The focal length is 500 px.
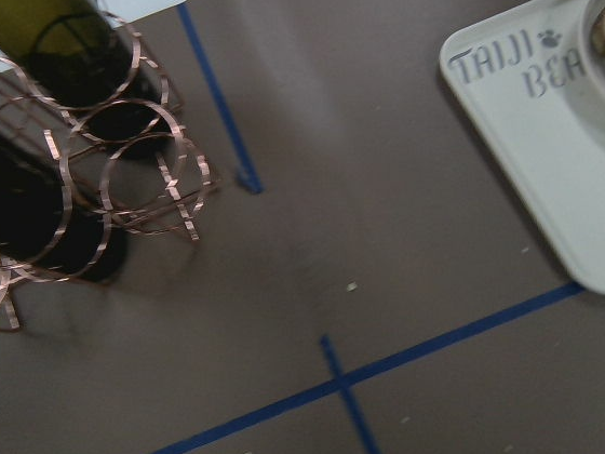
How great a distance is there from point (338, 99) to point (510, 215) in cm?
18.3

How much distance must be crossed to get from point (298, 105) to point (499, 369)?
0.28m

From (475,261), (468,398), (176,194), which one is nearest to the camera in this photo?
(468,398)

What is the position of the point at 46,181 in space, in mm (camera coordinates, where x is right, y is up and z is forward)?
(-172, 31, 335)

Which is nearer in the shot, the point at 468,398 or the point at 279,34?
the point at 468,398

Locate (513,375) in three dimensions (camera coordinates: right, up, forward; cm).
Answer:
(16.5, -11.6, 39.6)

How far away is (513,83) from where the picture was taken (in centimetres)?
45.6

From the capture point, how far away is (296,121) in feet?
1.52

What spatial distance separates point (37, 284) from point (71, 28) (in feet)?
0.77

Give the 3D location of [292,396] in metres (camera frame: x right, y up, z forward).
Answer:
(-0.008, -0.135, 0.405)

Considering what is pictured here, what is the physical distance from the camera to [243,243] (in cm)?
44.0

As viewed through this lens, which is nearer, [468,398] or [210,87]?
[468,398]

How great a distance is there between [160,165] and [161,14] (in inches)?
6.57

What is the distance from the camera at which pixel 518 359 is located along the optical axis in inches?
15.70

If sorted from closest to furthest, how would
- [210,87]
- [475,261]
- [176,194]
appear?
1. [475,261]
2. [176,194]
3. [210,87]

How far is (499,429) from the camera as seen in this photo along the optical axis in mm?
388

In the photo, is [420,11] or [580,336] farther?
[420,11]

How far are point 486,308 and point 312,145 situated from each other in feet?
0.67

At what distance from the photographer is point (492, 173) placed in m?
0.44

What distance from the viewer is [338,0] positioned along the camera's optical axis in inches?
19.49

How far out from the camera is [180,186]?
457 millimetres

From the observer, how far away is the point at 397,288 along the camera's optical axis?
42.0cm

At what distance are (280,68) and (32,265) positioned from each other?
27.7 cm
